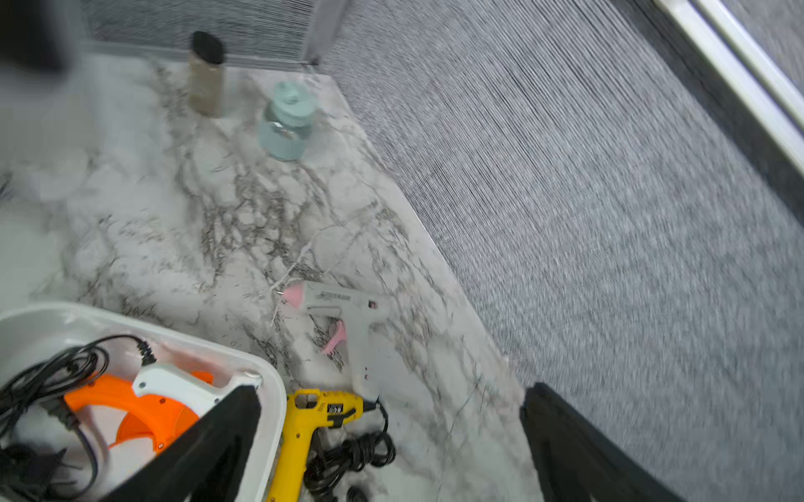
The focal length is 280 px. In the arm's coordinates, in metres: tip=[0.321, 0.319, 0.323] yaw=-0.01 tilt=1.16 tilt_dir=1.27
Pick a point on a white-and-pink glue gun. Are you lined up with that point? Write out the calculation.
White-and-pink glue gun: at (348, 308)
Going straight down, the gripper lands at: (238, 436)
Offset right in the picture ~ 0.097 m
Offset up in the picture ~ 0.147 m
Picture right, in the arm's axes = (cos(yaw), sin(yaw)) = (cos(-0.01), sin(-0.01)) = (1.000, -0.010)
Picture up, in the arm's axes = (-sin(yaw), cos(yaw)) = (0.010, 1.000)
Move = offset right * picture right + offset up * picture up = 0.097 * (1.000, -0.010) + 0.147 * (0.010, 1.000) = (0.098, 0.146) m
New position = tip + move = (0.321, 0.319) + (0.098, 0.146) = (0.419, 0.465) m
Length of the move = sqrt(0.098**2 + 0.146**2) = 0.176 m
Lined up (within 0.02 m)? 0.176 >= 0.02, so no
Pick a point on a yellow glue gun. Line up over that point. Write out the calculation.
Yellow glue gun: at (305, 430)
Going straight down, the gripper lands at: (238, 436)
Offset right in the picture ~ 0.067 m
Offset up in the picture ~ 0.008 m
Picture right, in the arm's axes = (cos(yaw), sin(yaw)) = (cos(-0.01), sin(-0.01)) = (1.000, -0.010)
Picture up, in the arm's axes = (-sin(yaw), cos(yaw)) = (0.010, 1.000)
Move = offset right * picture right + offset up * picture up = 0.067 * (1.000, -0.010) + 0.008 * (0.010, 1.000) = (0.067, 0.007) m
New position = tip + move = (0.321, 0.319) + (0.067, 0.007) = (0.388, 0.326) m
Length of the move = sqrt(0.067**2 + 0.007**2) = 0.067 m
Lined up already (within 0.02 m)? 0.067 >= 0.02, so no
